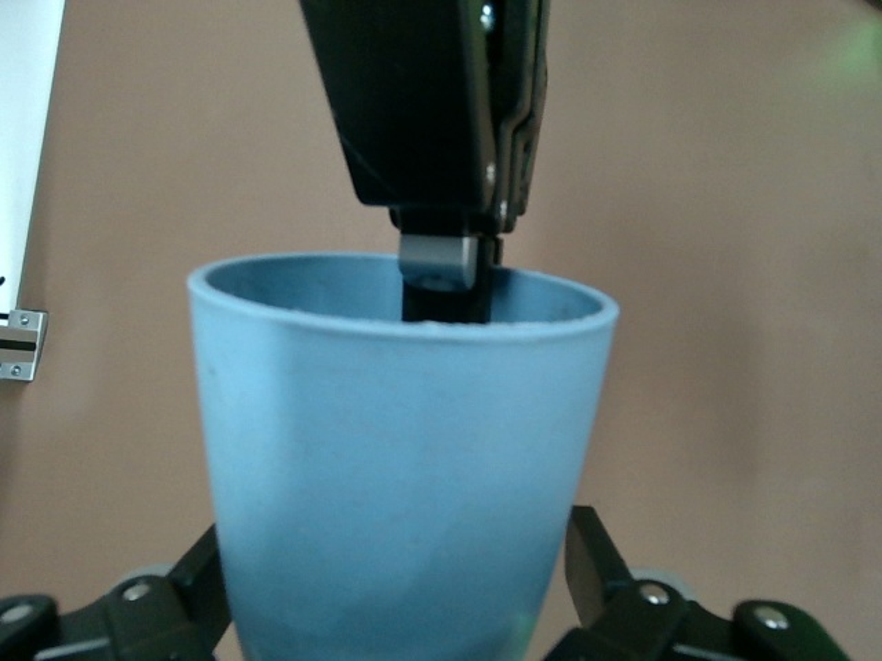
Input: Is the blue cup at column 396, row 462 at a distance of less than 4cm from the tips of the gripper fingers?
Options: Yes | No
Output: No
